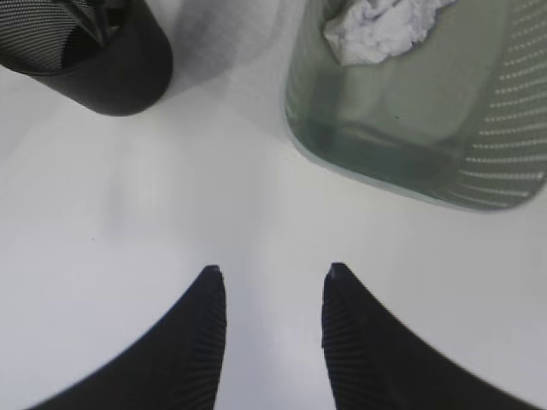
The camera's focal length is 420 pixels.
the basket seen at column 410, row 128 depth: 0.31 metres.
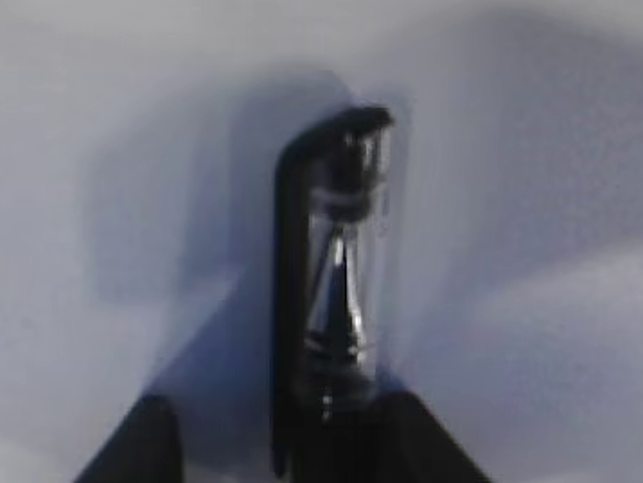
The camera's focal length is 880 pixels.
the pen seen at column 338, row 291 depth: 0.10 metres.
